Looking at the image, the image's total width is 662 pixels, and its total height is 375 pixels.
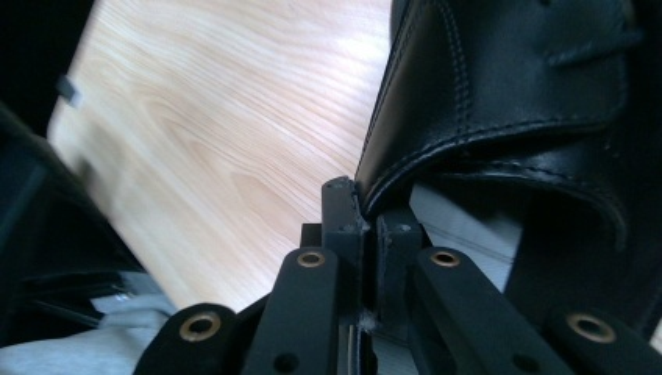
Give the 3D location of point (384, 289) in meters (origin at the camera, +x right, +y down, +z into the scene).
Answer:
(0.014, 0.025, 0.083)

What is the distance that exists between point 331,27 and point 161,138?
0.195 m

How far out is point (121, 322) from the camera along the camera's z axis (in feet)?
1.092

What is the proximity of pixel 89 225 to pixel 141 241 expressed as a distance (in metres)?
0.124

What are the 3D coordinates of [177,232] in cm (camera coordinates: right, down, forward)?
(-13.6, 3.9, 30.1)

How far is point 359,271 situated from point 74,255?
1.465ft

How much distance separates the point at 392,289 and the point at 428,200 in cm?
12.0

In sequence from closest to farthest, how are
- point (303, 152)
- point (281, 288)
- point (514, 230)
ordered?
1. point (281, 288)
2. point (514, 230)
3. point (303, 152)

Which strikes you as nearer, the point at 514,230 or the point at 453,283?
the point at 453,283

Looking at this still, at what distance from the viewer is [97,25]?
40.6 cm

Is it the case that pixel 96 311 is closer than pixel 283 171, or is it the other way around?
pixel 283 171

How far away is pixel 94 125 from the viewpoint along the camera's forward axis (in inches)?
15.27

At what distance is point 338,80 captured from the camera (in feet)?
0.764

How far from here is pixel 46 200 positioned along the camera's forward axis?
0.328 meters

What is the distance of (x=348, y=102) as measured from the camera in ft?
0.745

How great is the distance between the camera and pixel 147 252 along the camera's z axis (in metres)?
0.320

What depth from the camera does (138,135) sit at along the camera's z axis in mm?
343
